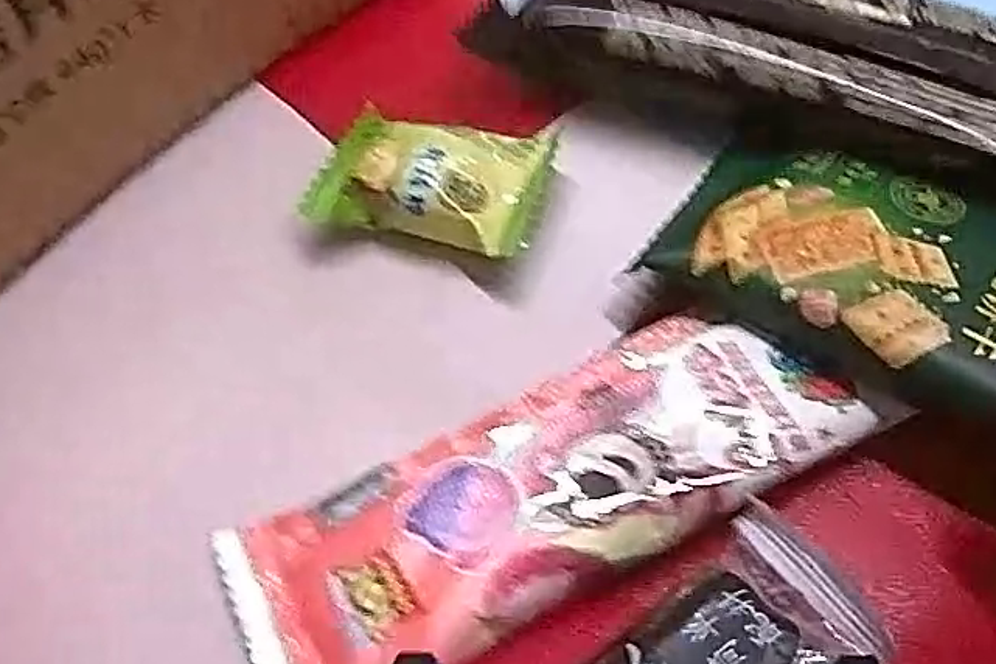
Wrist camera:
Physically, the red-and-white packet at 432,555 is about 97 millimeters in length.
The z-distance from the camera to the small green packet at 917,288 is 143 millimeters.
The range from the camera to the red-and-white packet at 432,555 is 136 millimeters.
